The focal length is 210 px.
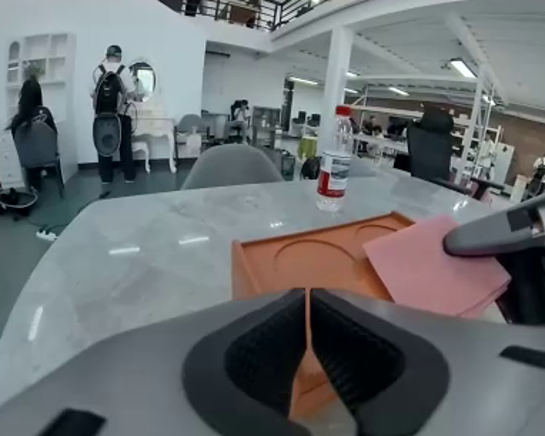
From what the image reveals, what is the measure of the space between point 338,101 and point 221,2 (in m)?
3.418

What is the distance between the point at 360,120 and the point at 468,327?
3.526 metres

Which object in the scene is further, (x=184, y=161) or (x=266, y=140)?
(x=266, y=140)

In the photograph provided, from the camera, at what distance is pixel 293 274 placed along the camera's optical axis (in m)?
0.193

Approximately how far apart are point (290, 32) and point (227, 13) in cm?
147.6

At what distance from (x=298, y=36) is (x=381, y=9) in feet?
6.124

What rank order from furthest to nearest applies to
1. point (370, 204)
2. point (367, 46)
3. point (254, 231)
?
point (367, 46) > point (370, 204) > point (254, 231)

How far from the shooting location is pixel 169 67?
7.985 feet

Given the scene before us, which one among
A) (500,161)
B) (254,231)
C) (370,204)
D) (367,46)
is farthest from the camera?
(500,161)

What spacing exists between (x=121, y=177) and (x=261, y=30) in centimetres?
401.1

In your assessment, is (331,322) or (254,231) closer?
(331,322)

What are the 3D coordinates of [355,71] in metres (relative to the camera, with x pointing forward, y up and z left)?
(3.992, 3.346, -1.853)

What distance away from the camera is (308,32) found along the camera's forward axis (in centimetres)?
283.6

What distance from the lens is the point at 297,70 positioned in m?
4.673

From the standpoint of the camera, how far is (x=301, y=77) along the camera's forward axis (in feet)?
15.174

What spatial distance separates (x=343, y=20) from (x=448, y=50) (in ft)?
6.286

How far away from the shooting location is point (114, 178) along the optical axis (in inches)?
96.07

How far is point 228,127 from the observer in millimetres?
4741

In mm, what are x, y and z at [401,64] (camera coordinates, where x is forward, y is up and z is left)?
(3287, 3174, -2639)

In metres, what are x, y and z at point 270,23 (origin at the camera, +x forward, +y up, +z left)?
(3.621, 4.234, 0.193)

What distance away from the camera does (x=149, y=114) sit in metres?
2.506

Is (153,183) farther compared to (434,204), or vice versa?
(153,183)

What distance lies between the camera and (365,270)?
19.9 cm
